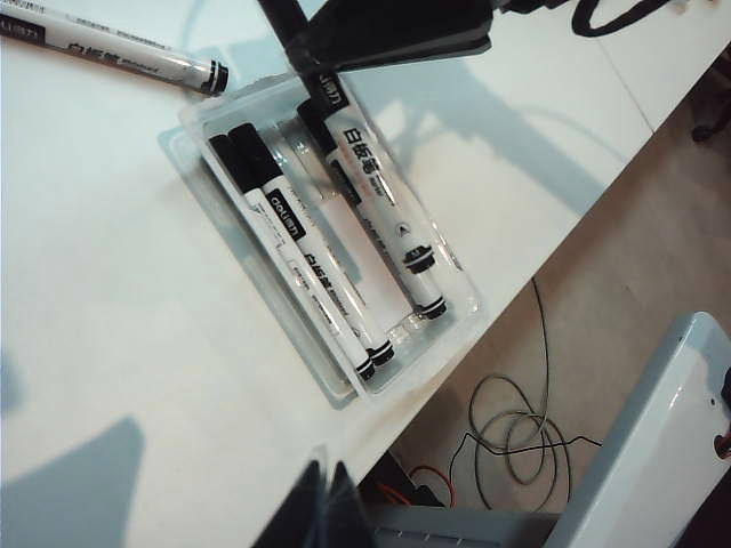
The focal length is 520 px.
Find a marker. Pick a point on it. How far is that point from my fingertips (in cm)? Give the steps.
Where the fingertips would meet: at (324, 483), depth ~ 9.5 cm
Marker: at (29, 22), depth ~ 22.1 cm
Ahead = object depth - fingertip depth = 22.1 - 9.5 = 12.6 cm
Right of the fingertips ~ -13.9 cm
Down from the fingertips ~ -14.6 cm
Distance = sqrt(ahead**2 + right**2 + down**2) = sqrt(12.6**2 + (-13.9)**2 + (-14.6)**2) = 23.8 cm
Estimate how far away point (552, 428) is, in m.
1.397
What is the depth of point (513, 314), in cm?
141.3
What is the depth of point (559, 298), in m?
1.521
